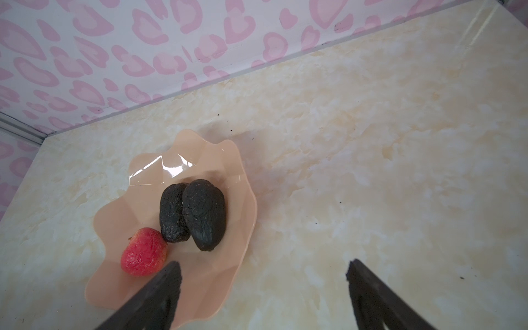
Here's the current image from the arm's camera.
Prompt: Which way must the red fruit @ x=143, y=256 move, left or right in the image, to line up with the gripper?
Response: Right

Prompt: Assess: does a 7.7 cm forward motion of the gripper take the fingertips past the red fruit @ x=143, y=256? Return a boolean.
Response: False

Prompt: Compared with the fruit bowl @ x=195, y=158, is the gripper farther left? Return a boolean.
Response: False

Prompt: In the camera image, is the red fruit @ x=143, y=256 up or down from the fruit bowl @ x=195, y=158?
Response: Down

